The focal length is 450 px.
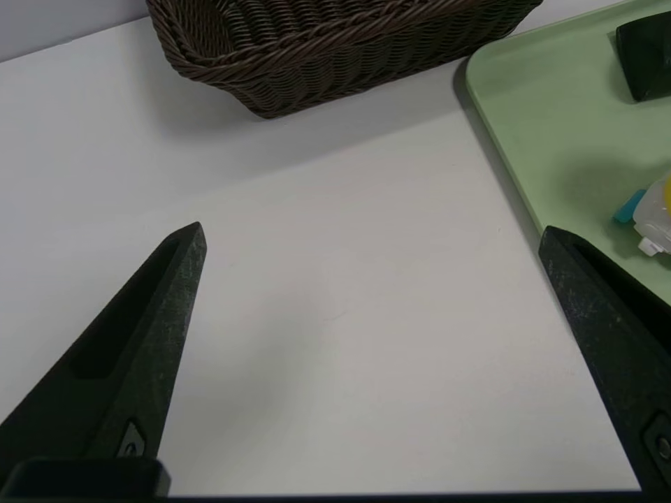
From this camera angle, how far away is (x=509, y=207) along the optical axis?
0.324 meters

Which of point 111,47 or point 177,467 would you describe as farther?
point 111,47

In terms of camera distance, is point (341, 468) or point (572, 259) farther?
point (341, 468)

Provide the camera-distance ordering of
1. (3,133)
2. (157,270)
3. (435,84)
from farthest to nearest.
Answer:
1. (3,133)
2. (435,84)
3. (157,270)

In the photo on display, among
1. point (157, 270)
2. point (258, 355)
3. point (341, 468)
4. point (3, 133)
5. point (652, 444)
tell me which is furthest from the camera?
point (3, 133)

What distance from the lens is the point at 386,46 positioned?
31.2 centimetres

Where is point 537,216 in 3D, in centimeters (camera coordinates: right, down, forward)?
(13.9, -2.4, 30.7)

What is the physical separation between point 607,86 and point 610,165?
71 mm

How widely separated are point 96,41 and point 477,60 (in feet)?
1.180

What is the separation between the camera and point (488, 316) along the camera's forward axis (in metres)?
0.298

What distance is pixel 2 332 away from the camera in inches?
13.36

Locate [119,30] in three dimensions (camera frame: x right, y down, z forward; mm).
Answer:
(-211, -216, 440)

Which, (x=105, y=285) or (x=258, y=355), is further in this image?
(x=105, y=285)

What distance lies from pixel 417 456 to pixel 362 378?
5.7cm

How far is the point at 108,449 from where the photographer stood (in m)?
0.068

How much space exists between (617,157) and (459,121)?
0.385 ft

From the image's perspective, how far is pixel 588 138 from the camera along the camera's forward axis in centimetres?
33.4

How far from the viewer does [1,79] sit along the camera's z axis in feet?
1.431

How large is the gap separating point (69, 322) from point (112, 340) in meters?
0.300

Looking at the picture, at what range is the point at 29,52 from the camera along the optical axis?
0.443m

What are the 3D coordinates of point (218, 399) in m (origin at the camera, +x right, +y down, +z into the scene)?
(-0.078, 0.099, 0.301)

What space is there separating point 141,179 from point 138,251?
0.065 meters

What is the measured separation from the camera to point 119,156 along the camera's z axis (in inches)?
15.14
